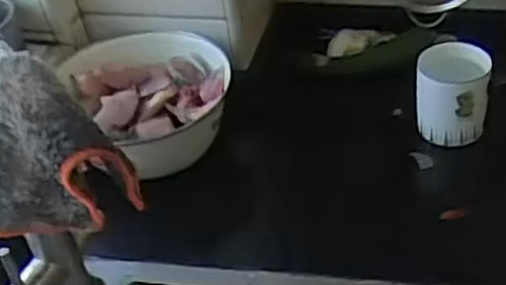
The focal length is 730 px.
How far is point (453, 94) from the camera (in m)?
0.77
